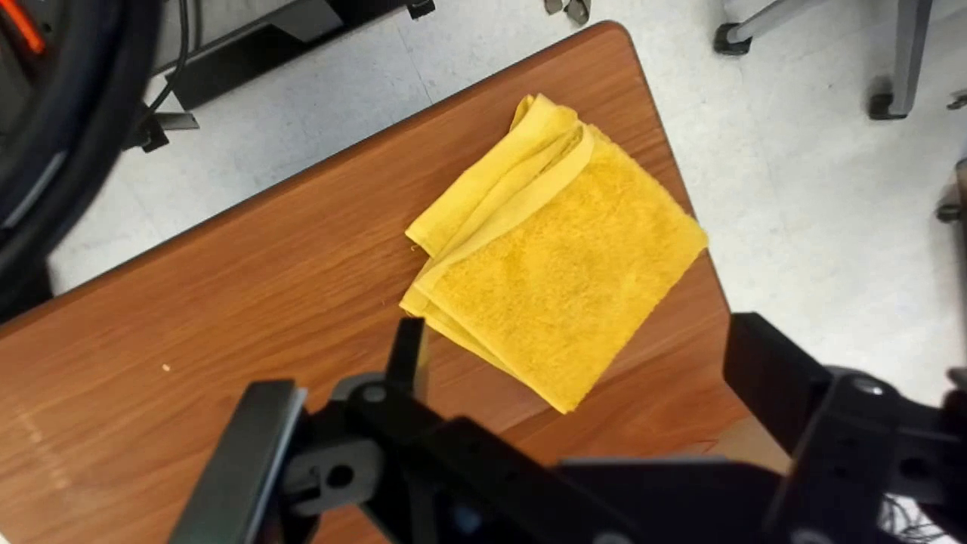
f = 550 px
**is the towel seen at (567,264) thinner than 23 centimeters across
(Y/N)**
Y.

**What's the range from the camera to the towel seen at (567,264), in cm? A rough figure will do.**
41 centimeters or so.

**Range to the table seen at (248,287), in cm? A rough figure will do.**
Approximately 40 centimeters.

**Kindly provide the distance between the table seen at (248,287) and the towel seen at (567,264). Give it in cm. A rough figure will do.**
I'd say 23 centimeters.

